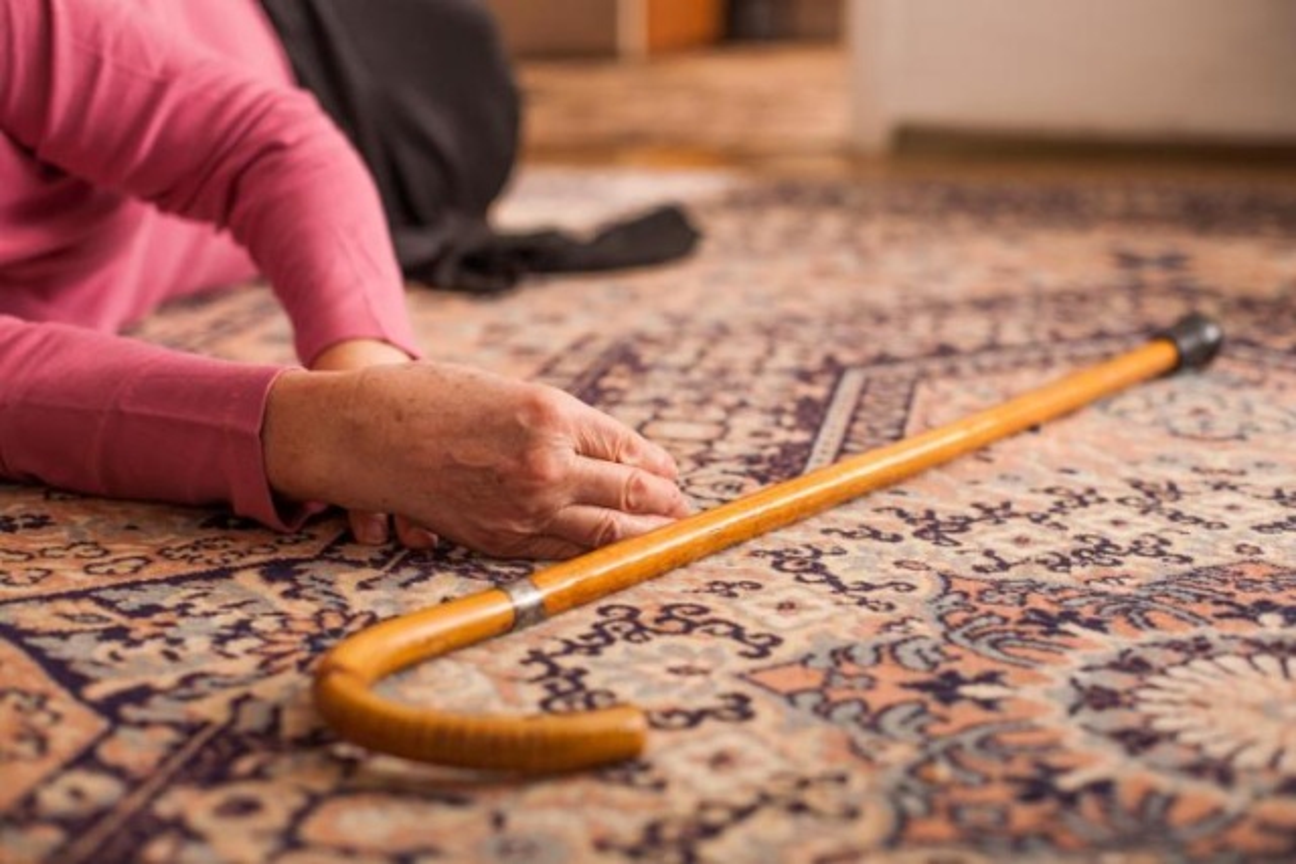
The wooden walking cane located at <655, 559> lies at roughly 1.25 m from the camera.
